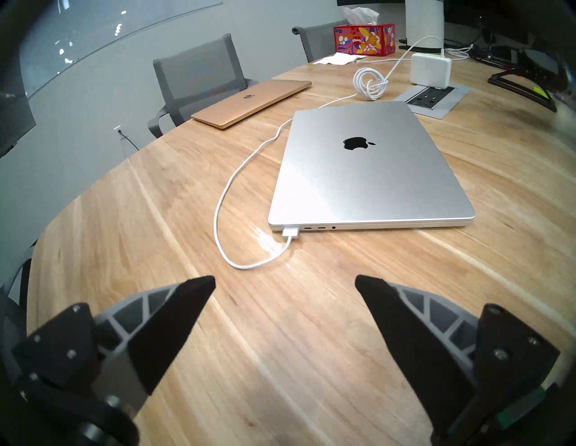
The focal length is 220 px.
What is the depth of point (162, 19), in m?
1.481
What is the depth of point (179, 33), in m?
1.645
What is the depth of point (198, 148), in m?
0.460
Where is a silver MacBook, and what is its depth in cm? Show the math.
Pixel: (363, 166)
Opposite edges: (280, 168), (446, 163)
Size in the image = sqrt((446 - 280)**2 + (168 - 163)**2) = 166 px
Physical size ~ 21.9 cm
Depth = focal length * physical size / size in the image = 220 * 21.9 / 166 = 29.0 cm
